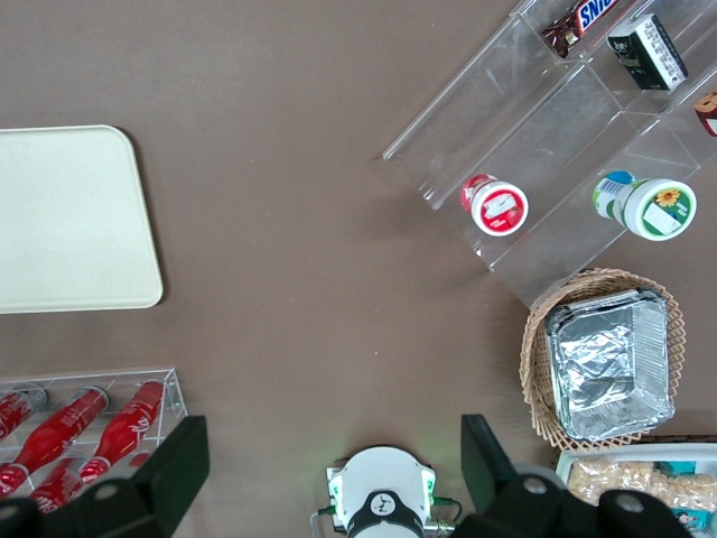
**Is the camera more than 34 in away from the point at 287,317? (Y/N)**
N

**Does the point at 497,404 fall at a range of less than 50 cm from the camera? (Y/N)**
N

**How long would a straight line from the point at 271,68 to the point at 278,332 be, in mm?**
374

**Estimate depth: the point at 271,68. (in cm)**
56.5

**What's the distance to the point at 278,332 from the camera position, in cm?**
68.8

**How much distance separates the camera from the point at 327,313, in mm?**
677

